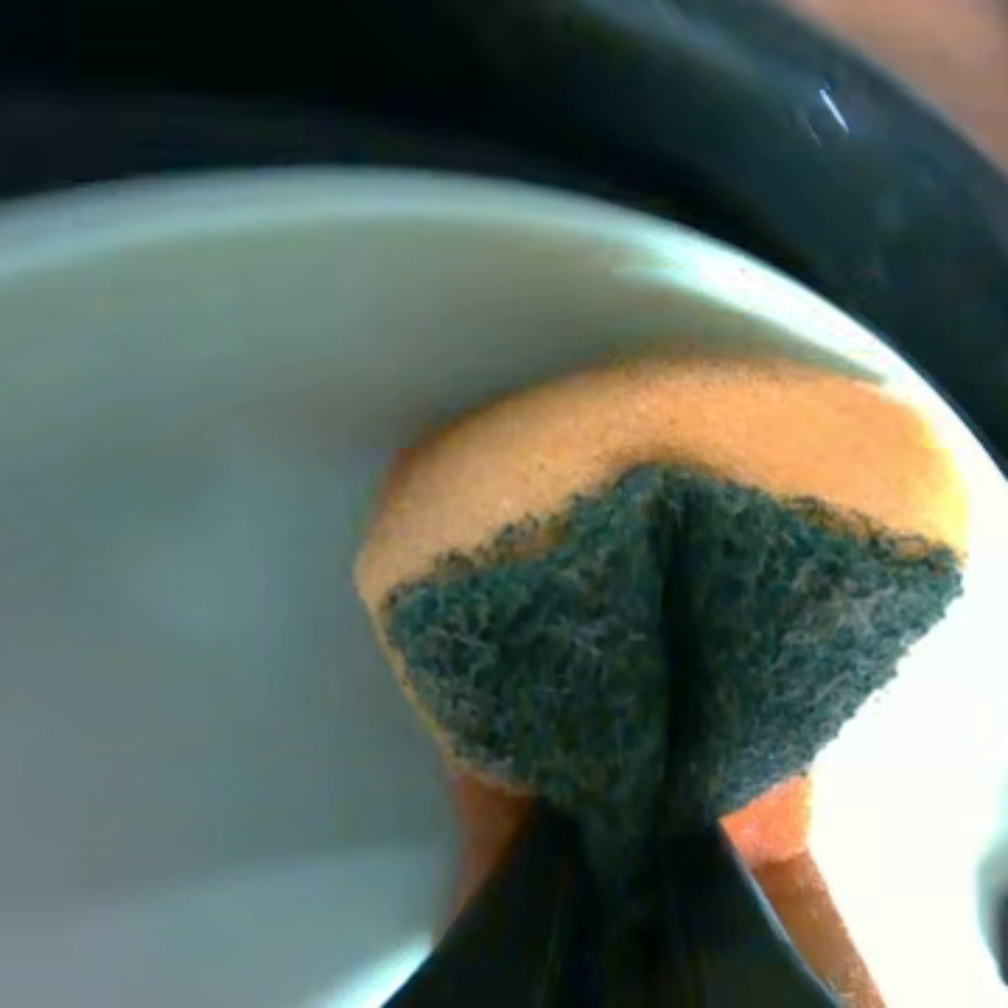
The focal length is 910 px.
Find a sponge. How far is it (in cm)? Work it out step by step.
Location: (656, 569)
Endpoints: (397, 677), (962, 560)
Size in pixels = √((962 − 397)² + (677 − 560)²) = 577 px
Actual size ≈ 5.9 cm
Depth = focal length × actual size ÷ size in pixels = 910 × 5.9 ÷ 577 = 9.3 cm
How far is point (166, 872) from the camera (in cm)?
9.2
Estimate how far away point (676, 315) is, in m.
0.11
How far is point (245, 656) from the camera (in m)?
0.09
